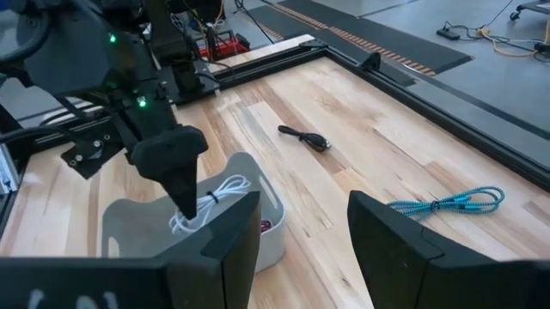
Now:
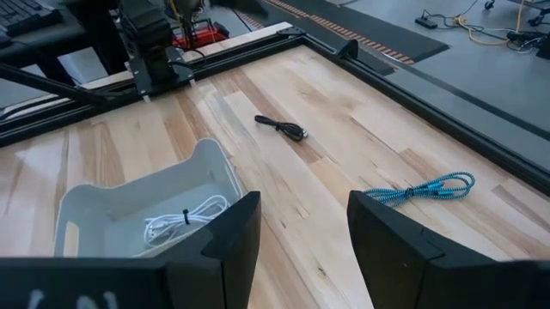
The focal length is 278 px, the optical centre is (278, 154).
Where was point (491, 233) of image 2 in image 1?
[524, 250]
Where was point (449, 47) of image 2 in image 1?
[471, 59]
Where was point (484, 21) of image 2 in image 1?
[509, 33]
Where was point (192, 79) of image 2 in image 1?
[217, 89]
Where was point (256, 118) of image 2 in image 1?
[279, 128]
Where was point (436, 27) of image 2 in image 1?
[459, 38]
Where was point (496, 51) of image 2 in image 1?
[522, 62]
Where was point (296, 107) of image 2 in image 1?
[318, 118]
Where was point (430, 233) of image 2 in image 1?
on the gripper
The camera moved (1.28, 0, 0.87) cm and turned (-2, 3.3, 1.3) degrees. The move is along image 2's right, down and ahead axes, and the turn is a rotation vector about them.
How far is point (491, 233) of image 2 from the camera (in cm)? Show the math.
Match in image 1: (524, 250)
Lens distortion: small
With the camera's turn undone = (524, 250) rotated by (2, -3.3, -1.3) degrees = (496, 230)
Shift in x = 496 - 491 = 5 px, too small to triangulate
Depth ≈ 32.6 cm
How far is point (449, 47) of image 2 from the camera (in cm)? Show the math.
Match in image 1: (471, 59)
Lens distortion: small
With the camera's turn undone = (471, 59) rotated by (2, -3.3, -1.3) degrees = (448, 48)
Shift in x = 448 - 449 = -1 px, too small to triangulate
Depth ≈ 239.6 cm
